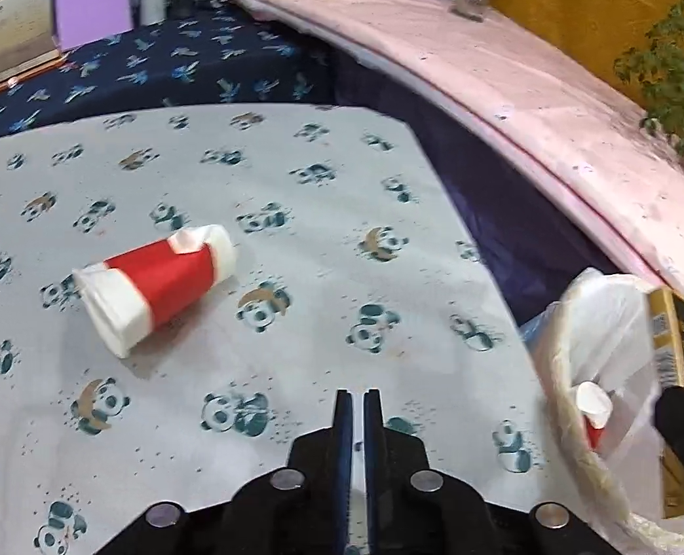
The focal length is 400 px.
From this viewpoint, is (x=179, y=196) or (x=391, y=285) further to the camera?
(x=179, y=196)

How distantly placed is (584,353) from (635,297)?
0.09 m

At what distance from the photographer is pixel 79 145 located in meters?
0.33

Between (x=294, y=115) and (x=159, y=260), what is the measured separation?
26.8 centimetres

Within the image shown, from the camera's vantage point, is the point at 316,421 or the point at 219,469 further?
the point at 316,421

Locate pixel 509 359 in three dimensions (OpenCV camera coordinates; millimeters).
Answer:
(108, 53, 242)

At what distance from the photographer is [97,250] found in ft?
0.82

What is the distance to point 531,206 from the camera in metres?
0.53

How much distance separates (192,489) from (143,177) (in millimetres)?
252

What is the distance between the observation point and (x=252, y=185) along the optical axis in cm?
31.4

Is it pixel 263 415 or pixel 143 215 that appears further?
pixel 143 215

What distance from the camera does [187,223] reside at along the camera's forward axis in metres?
0.28

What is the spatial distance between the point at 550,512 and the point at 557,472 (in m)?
0.17

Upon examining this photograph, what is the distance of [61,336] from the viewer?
0.20 metres

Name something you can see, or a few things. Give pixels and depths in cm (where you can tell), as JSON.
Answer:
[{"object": "panda-print table", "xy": [292, 186], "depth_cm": 32.1}, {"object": "bin", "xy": [587, 323], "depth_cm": 33.9}, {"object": "card holder", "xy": [7, 25]}]

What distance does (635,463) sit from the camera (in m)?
0.33

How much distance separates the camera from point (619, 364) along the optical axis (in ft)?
1.16

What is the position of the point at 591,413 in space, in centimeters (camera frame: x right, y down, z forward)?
(26.8, 14.5, 35.5)
